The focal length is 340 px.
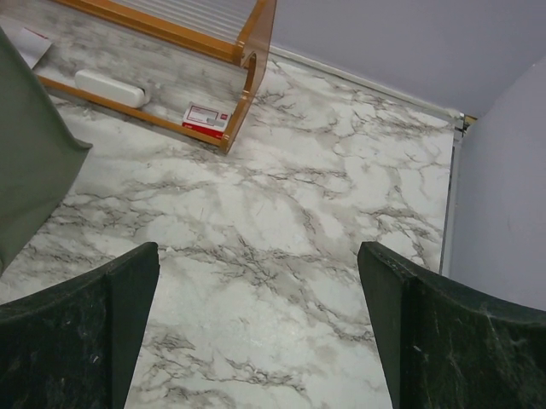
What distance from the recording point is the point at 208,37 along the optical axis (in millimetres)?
401

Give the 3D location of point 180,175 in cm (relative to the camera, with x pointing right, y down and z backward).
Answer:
(-13.9, -4.5, -49.6)

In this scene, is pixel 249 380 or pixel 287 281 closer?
pixel 249 380

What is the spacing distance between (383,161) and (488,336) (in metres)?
0.53

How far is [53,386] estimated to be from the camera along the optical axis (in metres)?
0.08

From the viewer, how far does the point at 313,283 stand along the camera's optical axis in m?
0.46

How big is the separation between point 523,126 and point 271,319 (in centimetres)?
46.3

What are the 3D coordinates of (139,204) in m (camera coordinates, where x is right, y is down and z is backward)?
(-0.190, -0.003, -0.470)

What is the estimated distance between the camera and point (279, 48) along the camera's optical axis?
0.62 metres

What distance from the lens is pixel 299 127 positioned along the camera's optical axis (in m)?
0.56

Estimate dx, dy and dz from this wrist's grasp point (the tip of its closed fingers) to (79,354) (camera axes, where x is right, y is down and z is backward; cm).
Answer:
(-4.4, 2.0, 6.3)

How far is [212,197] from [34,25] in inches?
17.40

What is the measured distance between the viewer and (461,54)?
0.54 metres

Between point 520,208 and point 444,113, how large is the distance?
0.26 meters

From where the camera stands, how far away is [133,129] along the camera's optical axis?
1.692ft

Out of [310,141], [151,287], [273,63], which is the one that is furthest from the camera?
[273,63]

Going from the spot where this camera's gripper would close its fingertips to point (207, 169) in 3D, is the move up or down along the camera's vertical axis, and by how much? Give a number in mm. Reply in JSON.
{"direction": "up", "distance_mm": 74}

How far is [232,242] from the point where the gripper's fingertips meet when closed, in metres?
0.32

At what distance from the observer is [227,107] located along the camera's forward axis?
0.56 m

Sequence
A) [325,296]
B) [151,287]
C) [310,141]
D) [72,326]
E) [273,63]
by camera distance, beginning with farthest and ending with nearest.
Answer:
[273,63], [310,141], [325,296], [151,287], [72,326]

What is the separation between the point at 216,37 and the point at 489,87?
18.74 inches

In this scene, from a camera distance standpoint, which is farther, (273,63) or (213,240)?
(273,63)

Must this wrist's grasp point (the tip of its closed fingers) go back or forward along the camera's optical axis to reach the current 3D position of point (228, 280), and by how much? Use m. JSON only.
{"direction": "forward", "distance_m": 0.296}

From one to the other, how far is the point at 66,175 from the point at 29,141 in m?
0.09

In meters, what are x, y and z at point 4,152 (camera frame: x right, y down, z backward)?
(-0.277, -0.055, -0.341)

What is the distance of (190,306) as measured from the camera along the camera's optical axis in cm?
42.6
